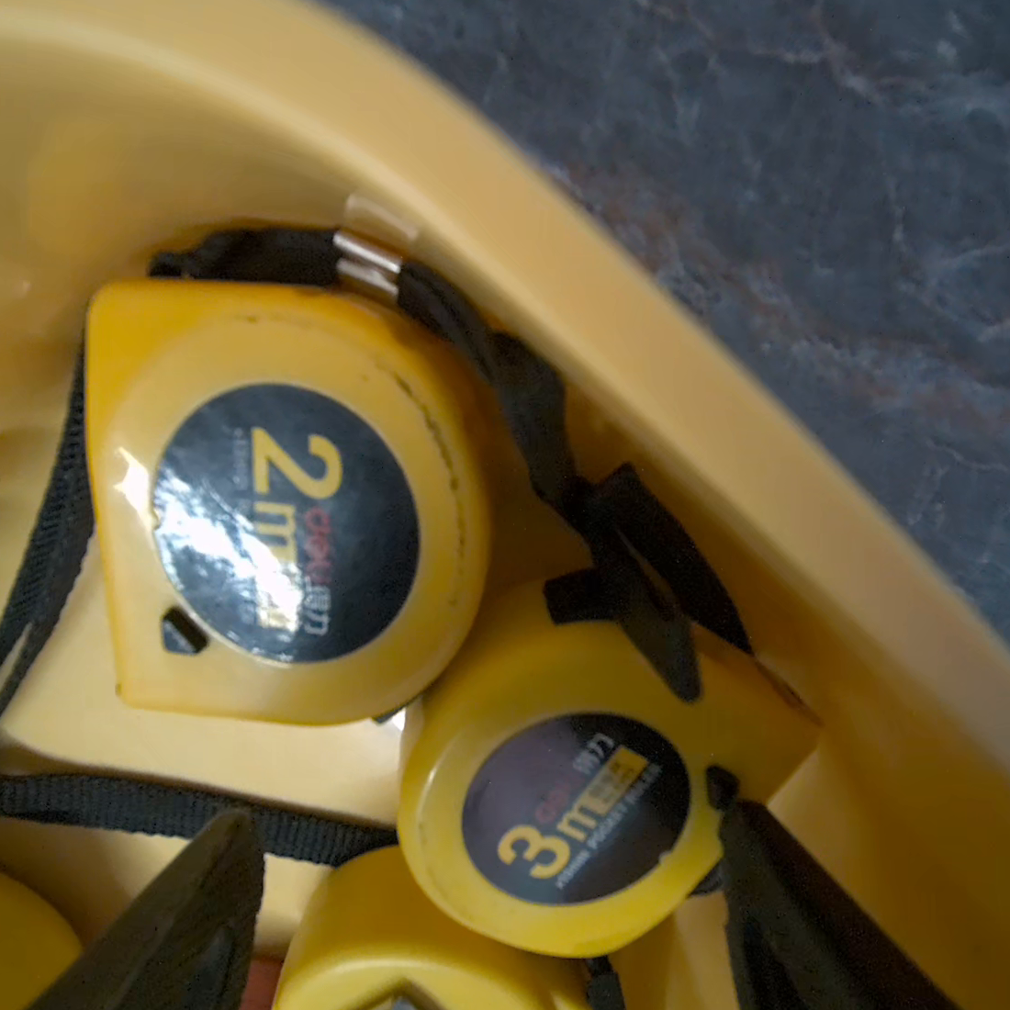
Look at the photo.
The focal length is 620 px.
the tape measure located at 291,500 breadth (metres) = 0.050
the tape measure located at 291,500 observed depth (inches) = 3.0
